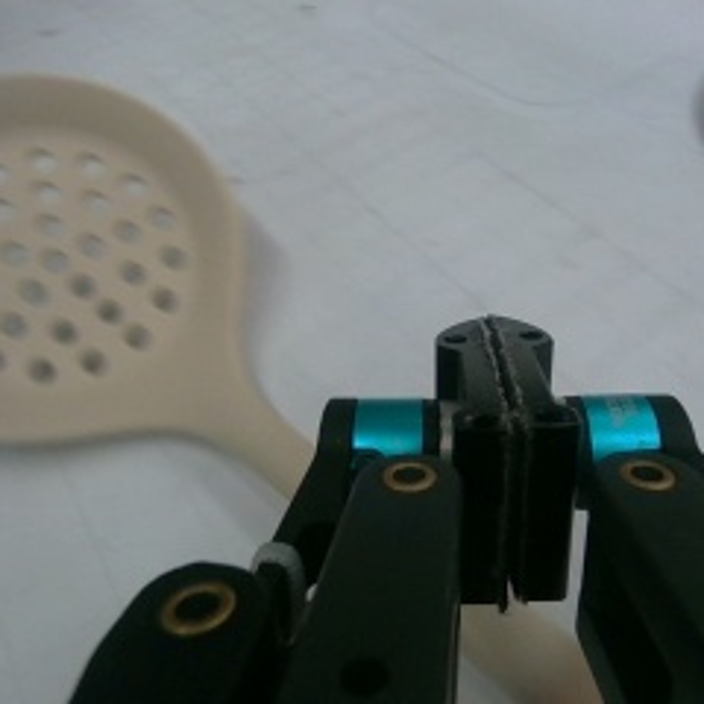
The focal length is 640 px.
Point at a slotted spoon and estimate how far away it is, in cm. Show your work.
Location: (27, 242)
Edge pixels: (42, 440), (107, 88)
Size in pixels = √((107 - 42)² + (440 - 88)²) = 358 px
Physical size ≈ 10.2 cm
Depth = focal length × physical size / size in pixels = 640 × 10.2 / 358 = 18.2 cm
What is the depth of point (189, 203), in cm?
19.4
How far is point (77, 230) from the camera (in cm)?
18.3
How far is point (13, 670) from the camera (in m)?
0.133
